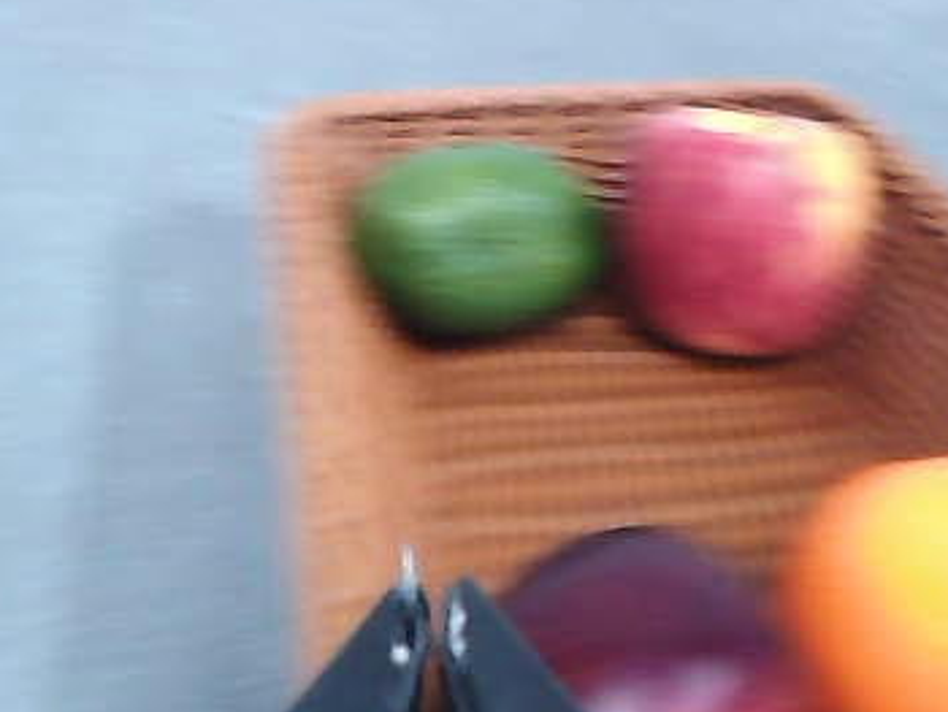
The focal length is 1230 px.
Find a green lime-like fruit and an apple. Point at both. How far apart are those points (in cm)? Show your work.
Green lime-like fruit: pixel (478, 234), depth ≈ 35.2 cm
Apple: pixel (748, 217), depth ≈ 33.7 cm
Offset in the image plane ≈ 7.4 cm
Depth offset = 35.2 - 33.7 = 1.5 cm
Straight-line distance = √(offset in the image plane² + depth offset²) = √(7.4² + 1.5²) = 7.6 cm
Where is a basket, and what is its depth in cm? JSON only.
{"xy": [497, 450], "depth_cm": 34.1}
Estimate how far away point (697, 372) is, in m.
0.372
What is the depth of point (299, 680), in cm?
28.8
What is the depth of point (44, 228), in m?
0.459
